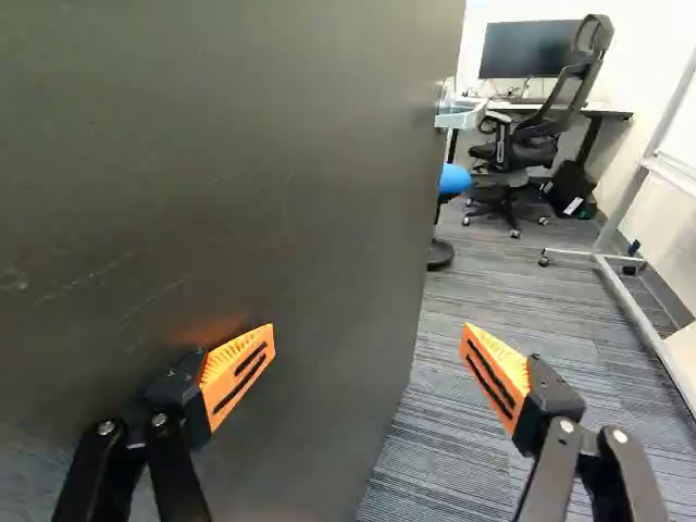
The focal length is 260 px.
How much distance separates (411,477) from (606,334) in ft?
3.828

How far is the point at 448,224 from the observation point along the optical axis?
2.144 meters

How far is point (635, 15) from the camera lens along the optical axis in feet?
6.022

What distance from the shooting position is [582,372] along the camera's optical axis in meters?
1.096

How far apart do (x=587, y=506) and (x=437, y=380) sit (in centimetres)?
56.9

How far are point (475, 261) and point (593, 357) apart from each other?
31.20 inches

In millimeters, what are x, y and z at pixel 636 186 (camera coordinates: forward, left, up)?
(1284, -1432, 445)

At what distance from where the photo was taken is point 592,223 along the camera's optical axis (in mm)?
2066

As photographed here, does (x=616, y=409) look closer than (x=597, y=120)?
Yes

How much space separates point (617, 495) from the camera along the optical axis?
0.265 feet

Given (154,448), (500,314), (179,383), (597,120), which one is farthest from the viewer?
(597,120)

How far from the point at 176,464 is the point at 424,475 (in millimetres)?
1015

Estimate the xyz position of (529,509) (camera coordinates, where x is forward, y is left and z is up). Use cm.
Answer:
(7.5, -5.1, -7.0)

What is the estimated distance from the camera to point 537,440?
0.344 ft

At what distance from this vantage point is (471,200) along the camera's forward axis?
2.404 metres

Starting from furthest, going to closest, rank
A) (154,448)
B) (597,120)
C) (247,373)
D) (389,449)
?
(597,120) > (389,449) > (247,373) > (154,448)

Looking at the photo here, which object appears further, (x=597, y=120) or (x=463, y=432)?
(x=597, y=120)

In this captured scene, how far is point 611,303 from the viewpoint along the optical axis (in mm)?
1381

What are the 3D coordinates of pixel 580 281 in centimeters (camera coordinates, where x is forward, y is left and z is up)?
(153.4, -133.7, -4.7)

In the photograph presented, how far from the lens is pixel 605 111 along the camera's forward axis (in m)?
1.807

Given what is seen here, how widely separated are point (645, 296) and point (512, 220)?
2.990 feet

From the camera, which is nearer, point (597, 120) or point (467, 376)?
point (467, 376)

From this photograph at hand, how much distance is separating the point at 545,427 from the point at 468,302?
1454 millimetres
